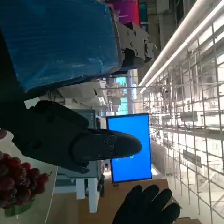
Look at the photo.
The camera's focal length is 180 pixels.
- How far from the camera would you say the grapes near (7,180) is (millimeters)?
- 250mm
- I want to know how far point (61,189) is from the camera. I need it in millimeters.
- 1381mm
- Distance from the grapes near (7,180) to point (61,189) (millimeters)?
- 1254mm
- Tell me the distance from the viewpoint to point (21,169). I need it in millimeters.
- 269mm
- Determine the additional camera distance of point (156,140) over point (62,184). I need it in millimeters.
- 4781mm
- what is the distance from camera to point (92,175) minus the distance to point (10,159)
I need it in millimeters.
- 847mm
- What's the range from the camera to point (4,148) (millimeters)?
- 321mm
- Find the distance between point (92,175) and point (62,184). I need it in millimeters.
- 395mm
